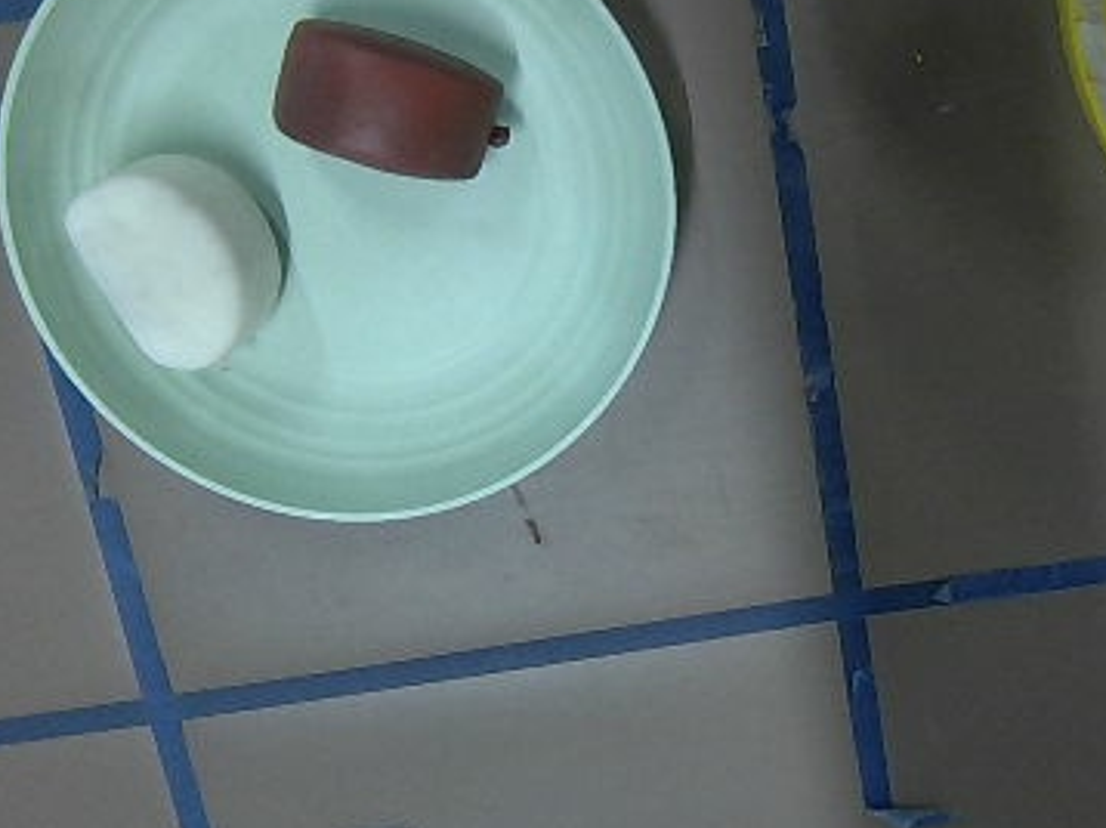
From this vantage point, how far off is the brown bun located at (387, 100)? Answer in millimeters. Number only.
=> 400
Roughly how long would you say the brown bun located at (387, 100) is? Answer in millimeters. Number only.
=> 66
Any idea how wide the brown bun located at (387, 100) is? Answer in millimeters. Number only.
=> 36
Please work out how wide the white bun located at (174, 261) is. Answer in millimeters. Number only.
=> 52
What's the spatial distance between the white bun located at (174, 261) and the brown bun located at (387, 100)? Answer in millimeters. Number only.
=> 79
